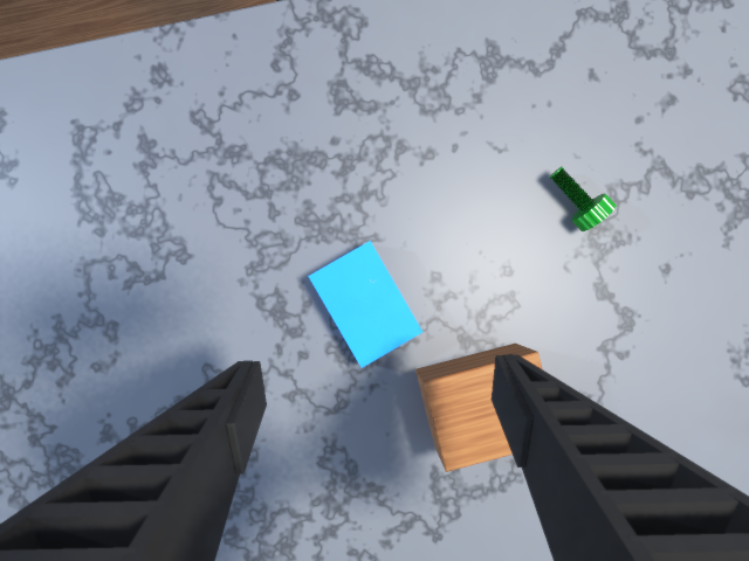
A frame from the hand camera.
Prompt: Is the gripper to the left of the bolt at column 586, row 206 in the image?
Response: yes

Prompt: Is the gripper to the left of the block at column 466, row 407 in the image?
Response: yes

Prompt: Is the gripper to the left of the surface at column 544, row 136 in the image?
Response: yes

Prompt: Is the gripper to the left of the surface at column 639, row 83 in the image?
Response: yes

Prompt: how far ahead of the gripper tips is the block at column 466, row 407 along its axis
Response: 3.7 centimetres from the fingertips.

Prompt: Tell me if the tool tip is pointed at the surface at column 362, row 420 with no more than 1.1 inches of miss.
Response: no

